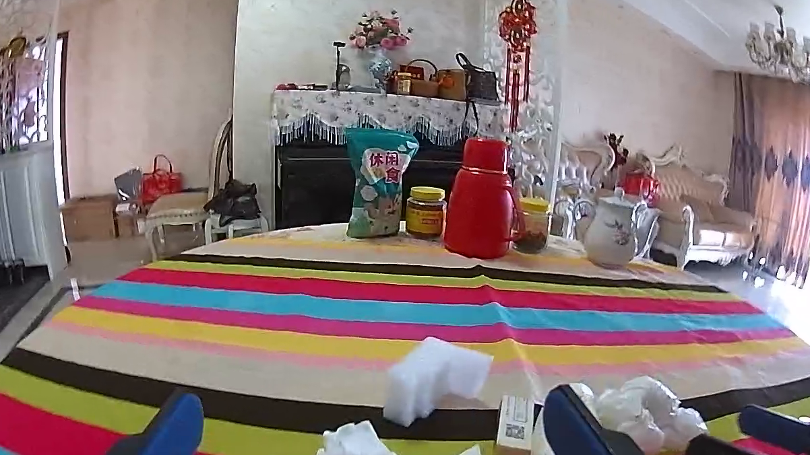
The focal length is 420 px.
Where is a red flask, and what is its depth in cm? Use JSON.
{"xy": [482, 200], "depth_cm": 76.8}
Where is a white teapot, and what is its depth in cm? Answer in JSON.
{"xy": [615, 231], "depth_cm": 75.0}
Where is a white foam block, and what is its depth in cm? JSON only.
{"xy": [433, 379], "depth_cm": 35.1}
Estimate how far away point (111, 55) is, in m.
3.003
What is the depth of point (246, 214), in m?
2.373
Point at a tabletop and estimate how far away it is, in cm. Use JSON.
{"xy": [308, 305], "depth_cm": 56.3}
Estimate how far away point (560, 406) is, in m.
0.101
